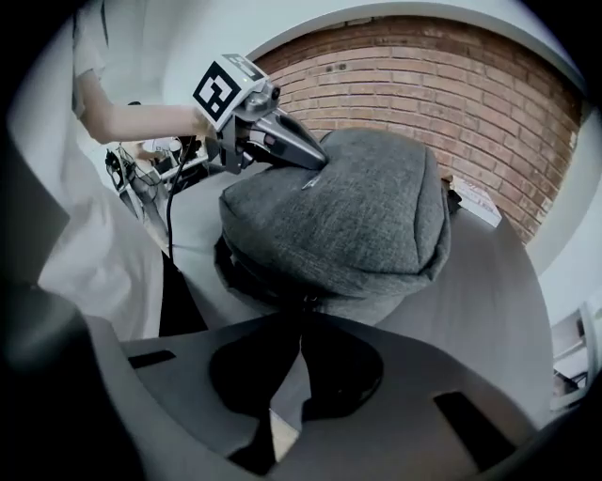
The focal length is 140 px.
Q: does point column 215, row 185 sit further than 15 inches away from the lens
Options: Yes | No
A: Yes
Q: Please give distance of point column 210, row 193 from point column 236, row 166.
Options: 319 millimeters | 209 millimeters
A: 319 millimeters
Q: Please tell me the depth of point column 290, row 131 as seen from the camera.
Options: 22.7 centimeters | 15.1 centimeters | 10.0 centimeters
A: 15.1 centimeters
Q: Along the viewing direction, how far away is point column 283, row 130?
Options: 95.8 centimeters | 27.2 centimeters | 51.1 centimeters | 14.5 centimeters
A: 14.5 centimeters
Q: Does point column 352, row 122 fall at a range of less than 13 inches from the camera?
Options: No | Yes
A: No
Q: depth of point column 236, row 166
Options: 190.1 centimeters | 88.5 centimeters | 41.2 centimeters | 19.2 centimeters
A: 19.2 centimeters
